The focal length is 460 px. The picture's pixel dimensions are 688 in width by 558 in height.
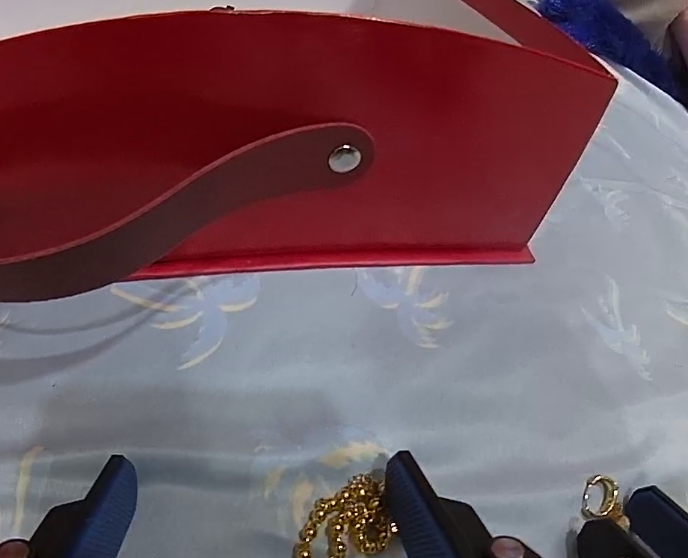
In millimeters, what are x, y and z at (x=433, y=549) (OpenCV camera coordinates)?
(21, 55, 82)

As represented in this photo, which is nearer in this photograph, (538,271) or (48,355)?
(48,355)

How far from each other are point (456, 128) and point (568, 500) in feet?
0.409

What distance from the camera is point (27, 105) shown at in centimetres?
9.3

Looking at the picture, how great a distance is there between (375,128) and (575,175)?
0.638ft

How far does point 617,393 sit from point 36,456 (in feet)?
0.692

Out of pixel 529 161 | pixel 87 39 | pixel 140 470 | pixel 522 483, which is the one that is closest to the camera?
pixel 87 39

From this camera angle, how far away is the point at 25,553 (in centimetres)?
5.7

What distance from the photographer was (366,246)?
0.568 ft

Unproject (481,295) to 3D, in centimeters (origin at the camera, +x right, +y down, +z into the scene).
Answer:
(5.5, 0.5, 17.7)

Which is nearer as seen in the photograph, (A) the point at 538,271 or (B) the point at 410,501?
(B) the point at 410,501

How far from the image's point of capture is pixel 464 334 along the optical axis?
16.3cm

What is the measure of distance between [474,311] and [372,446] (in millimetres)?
70

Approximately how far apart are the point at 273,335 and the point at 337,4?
28.7 centimetres

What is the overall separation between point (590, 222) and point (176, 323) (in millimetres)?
221

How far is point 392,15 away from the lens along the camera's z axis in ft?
0.969

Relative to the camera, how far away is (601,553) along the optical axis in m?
0.106

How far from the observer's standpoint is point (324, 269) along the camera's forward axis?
0.555ft

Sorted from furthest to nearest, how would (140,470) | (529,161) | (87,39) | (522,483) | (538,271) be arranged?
(538,271) > (529,161) > (522,483) > (140,470) > (87,39)

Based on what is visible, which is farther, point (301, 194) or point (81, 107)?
point (301, 194)

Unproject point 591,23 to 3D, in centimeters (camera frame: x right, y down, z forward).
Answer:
(29.6, -29.7, 41.3)

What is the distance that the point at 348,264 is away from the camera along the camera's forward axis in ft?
0.563

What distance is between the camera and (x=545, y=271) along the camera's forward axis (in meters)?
0.196
